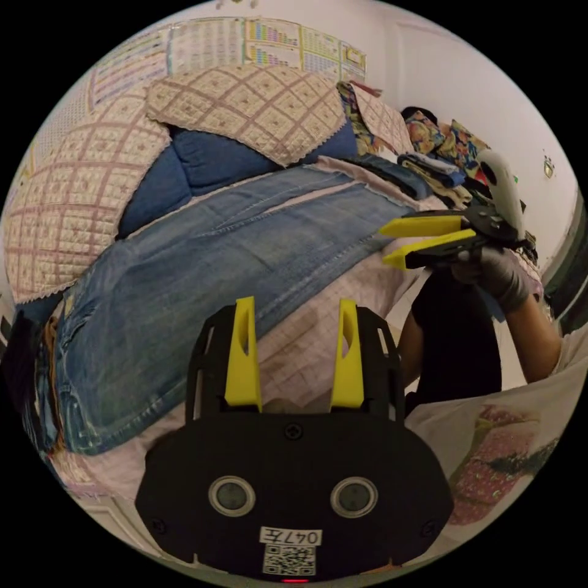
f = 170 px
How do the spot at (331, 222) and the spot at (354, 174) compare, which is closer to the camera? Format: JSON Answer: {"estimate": "spot at (331, 222)"}
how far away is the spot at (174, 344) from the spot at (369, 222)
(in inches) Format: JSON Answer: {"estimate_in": 24.4}
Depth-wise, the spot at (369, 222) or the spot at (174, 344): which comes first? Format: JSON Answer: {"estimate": "spot at (174, 344)"}
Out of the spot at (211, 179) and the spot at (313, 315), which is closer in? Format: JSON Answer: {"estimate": "spot at (313, 315)"}
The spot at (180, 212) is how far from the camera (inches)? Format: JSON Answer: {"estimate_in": 22.6}
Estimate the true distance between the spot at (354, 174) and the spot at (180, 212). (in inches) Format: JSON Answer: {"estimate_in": 33.9}
